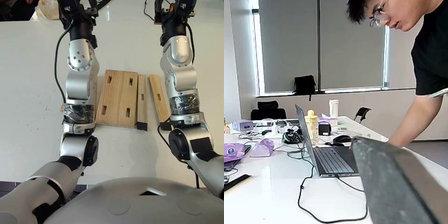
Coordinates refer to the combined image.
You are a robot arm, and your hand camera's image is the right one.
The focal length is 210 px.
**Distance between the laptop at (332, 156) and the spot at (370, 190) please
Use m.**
Approximately 0.751 meters.

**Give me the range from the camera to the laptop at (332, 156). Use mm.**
821 millimeters from the camera.

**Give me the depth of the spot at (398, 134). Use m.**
Roughly 0.957 meters.

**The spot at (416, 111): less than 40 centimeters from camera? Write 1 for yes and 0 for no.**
0

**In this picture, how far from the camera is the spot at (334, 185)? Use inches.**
Somewhere near 23.7 inches.

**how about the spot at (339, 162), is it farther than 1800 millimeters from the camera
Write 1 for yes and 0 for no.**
0

